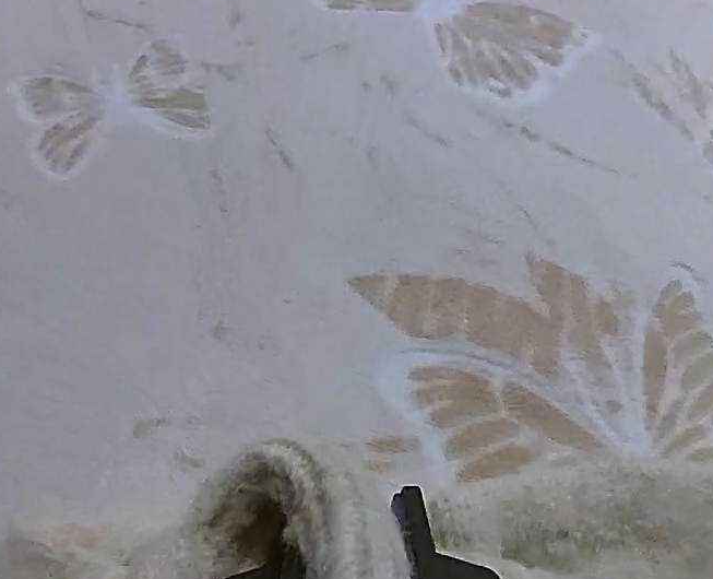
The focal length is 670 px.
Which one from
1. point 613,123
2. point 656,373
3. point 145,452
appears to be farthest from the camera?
point 613,123

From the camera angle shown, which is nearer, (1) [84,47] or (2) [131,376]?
(2) [131,376]

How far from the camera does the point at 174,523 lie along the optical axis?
12.7cm

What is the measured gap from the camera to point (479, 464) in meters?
0.154

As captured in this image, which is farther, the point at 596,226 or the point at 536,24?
the point at 536,24

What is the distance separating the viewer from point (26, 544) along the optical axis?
11.8 centimetres

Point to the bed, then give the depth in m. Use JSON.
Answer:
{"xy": [146, 272], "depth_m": 0.162}

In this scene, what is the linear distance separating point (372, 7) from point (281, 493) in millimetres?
208

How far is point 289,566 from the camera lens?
0.318 feet

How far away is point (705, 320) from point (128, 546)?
0.597 ft

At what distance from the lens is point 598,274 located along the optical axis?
0.198m

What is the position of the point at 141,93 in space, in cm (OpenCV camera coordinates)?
(-6.6, -6.2, 19.8)

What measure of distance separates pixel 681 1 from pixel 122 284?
35.9cm

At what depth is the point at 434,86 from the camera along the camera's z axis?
23.2 cm

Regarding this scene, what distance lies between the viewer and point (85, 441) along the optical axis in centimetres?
13.4

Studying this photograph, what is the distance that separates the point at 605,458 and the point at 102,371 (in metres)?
0.126

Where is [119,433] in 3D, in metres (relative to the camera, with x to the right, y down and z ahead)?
(-0.051, 0.030, 0.138)

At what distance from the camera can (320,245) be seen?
180 mm
